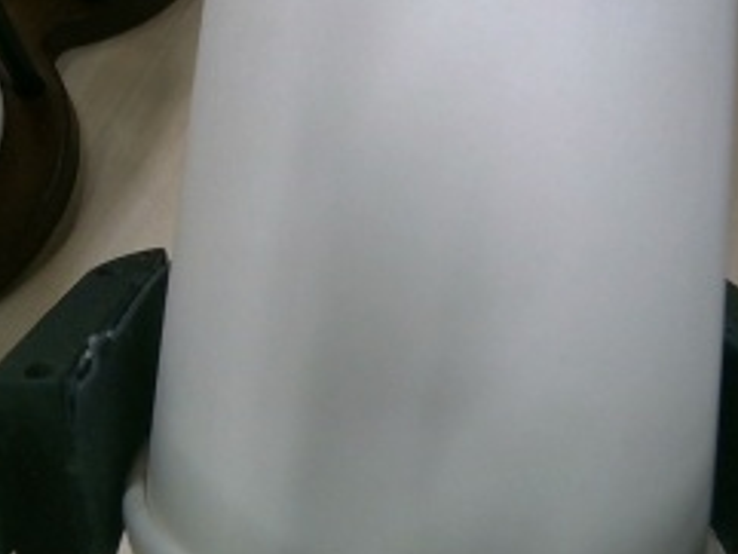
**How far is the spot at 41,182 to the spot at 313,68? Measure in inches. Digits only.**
5.3

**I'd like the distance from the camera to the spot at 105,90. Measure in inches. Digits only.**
7.4

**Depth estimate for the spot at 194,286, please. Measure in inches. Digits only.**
2.4

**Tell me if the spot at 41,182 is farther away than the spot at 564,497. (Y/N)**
Y.

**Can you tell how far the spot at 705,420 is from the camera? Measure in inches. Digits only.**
2.5

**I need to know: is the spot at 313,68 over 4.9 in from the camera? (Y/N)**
N.

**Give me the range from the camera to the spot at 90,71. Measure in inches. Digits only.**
7.5

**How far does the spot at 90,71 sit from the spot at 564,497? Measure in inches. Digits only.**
7.3

